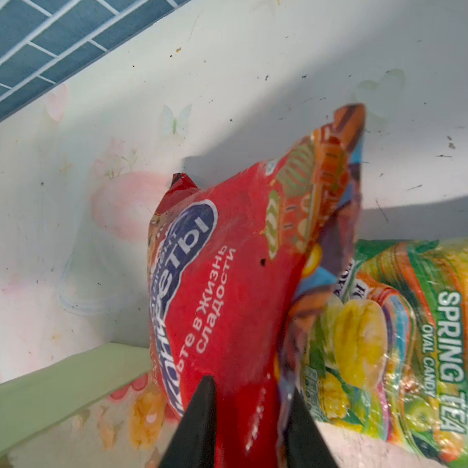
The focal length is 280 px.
Using the camera on my hand, how far up or down is the large red packet from where I point (inches)? Use signs: + is down. -1
Is the large red packet positioned to the left or right of the gripper in this frame? left
